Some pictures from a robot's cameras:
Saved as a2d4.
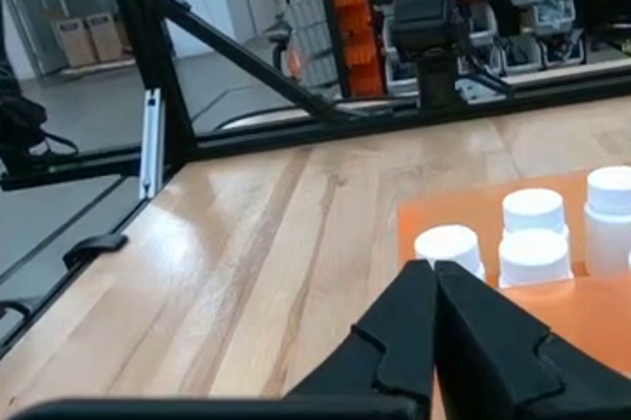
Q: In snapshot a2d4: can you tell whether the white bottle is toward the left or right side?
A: right
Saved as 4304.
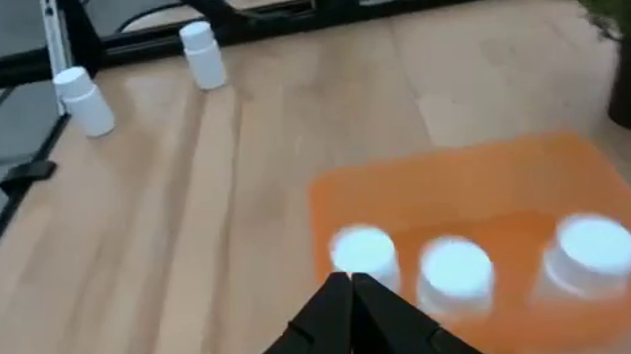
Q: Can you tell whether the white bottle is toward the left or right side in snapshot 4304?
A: left
